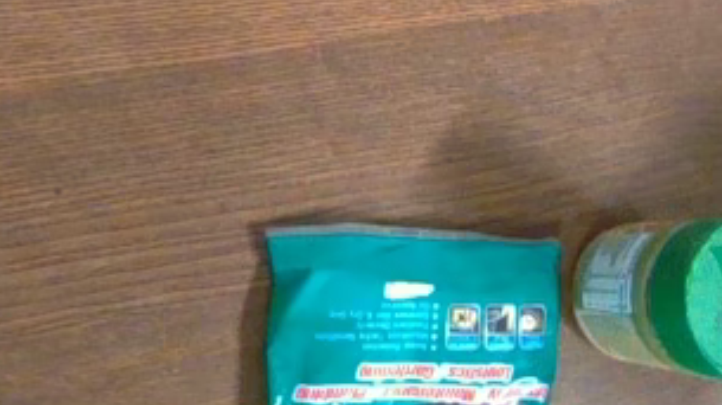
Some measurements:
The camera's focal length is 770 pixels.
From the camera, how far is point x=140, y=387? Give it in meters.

0.323 m

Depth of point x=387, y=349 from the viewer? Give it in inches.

13.3 in

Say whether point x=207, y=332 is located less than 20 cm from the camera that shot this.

no

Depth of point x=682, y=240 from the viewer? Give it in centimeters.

32.1 cm

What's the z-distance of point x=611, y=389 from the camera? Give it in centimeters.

38.8 cm

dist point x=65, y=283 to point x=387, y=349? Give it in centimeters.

14.1 cm

